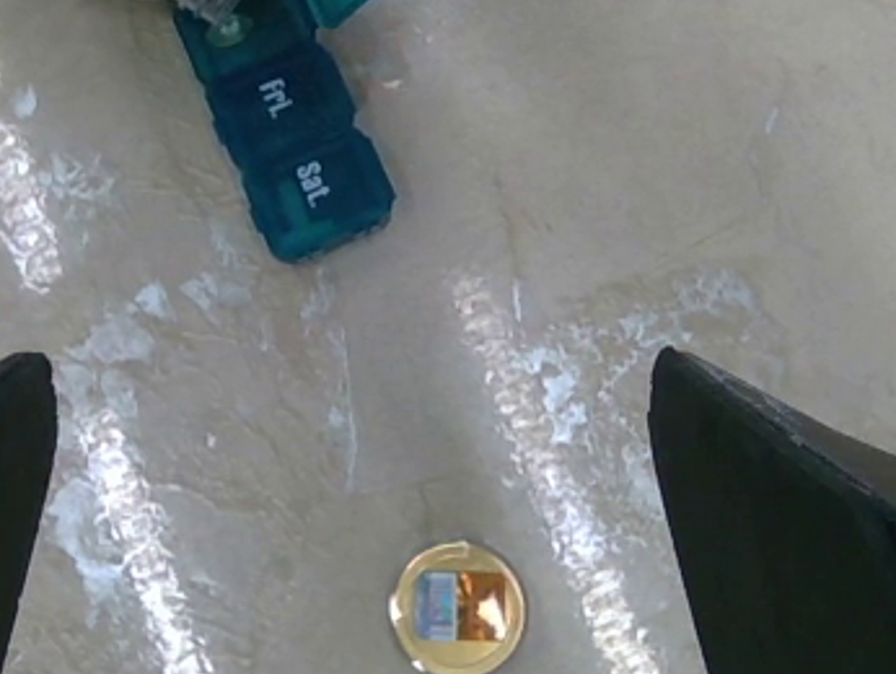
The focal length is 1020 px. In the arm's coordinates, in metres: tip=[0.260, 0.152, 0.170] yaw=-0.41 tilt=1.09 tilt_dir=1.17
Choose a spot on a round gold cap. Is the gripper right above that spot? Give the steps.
Round gold cap: at (457, 605)
Spot straight below the gripper: (365, 424)
Offset right in the picture: about 0.025 m
Offset up in the picture: about -0.050 m
Picture right, in the arm's axes = (cos(yaw), sin(yaw)) = (cos(-0.41), sin(-0.41)) = (0.917, -0.399)
Picture up, in the arm's axes = (-sin(yaw), cos(yaw)) = (0.399, 0.917)
Move = offset right * picture right + offset up * picture up = 0.025 * (0.917, -0.399) + (-0.050) * (0.399, 0.917) = (0.003, -0.056) m
New position = tip + move = (0.260, 0.152) + (0.003, -0.056) = (0.263, 0.096) m
Distance to move = sqrt(0.003^2 + (-0.056)^2) = 0.056 m
Lined up (within 0.02 m)? 0.056 >= 0.02, so no
